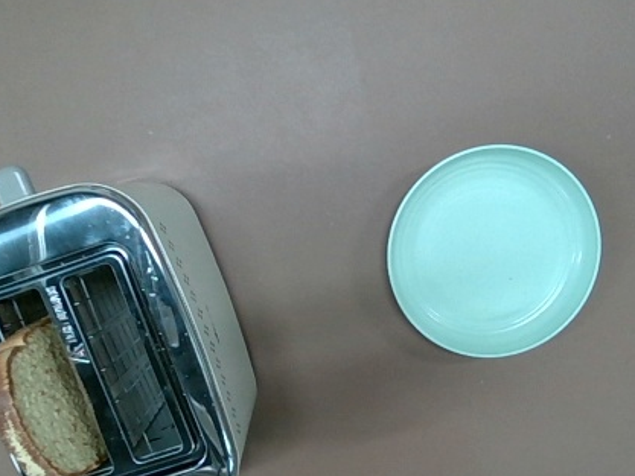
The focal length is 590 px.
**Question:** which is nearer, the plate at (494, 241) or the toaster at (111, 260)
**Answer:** The toaster, it seems.

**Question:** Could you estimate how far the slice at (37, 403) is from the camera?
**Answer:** It's roughly 37.6 cm from the lens.

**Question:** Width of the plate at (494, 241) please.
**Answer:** Probably around 19.9 cm.

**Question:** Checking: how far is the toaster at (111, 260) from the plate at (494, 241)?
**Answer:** approx 35.3 cm

